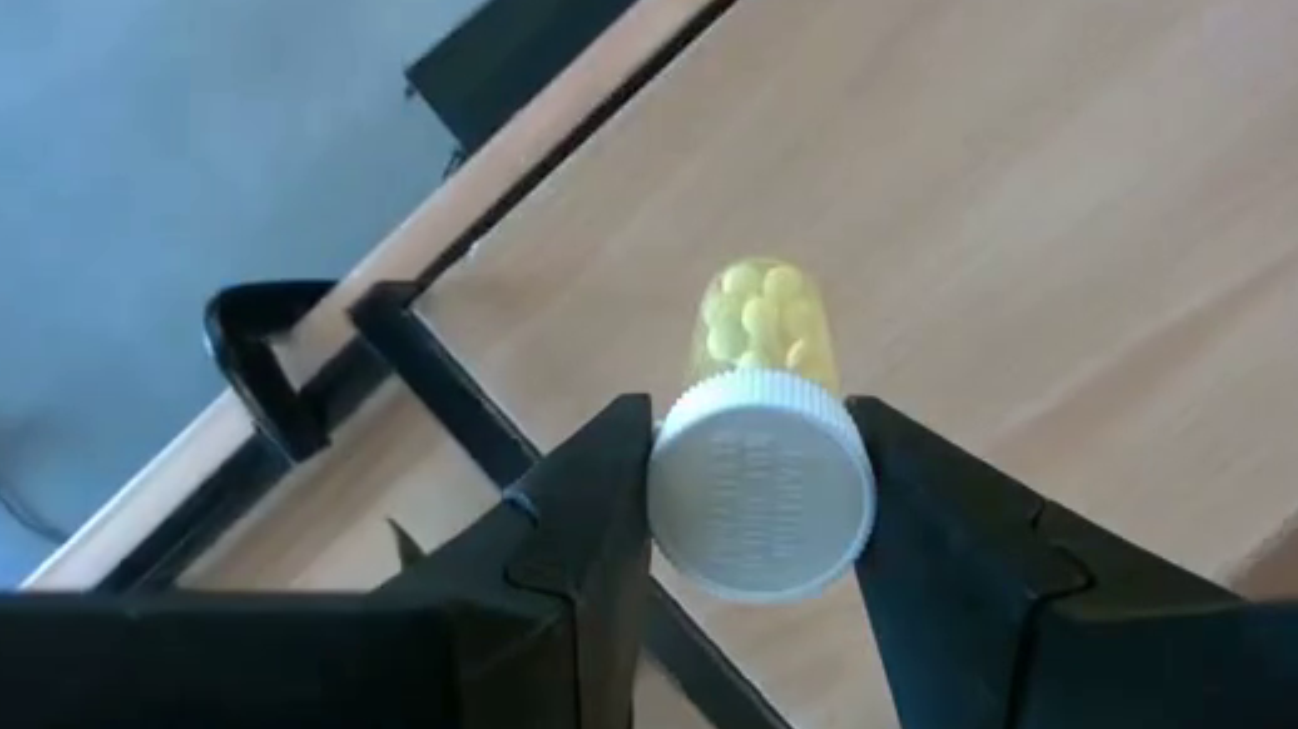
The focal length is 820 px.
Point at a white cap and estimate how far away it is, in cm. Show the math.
Position in the image: (763, 484)
Edges: (761, 369), (761, 602)
Span in the image = 602 − 369 = 233 px
Physical span ≈ 2.6 cm
Distance from the camera = focal length × physical span ÷ span in the image = 820 × 2.6 ÷ 233 = 9.2 cm
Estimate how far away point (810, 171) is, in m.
0.210
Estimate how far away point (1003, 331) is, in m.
0.209
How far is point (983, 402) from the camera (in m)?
0.210
